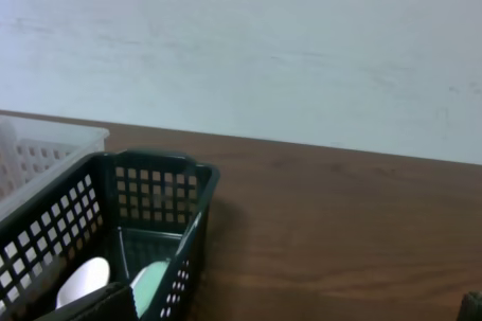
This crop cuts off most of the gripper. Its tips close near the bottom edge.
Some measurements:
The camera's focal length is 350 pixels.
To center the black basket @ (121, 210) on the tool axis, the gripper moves 181 mm to the left and 96 mm down.
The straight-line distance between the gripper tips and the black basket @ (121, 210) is 317 mm.
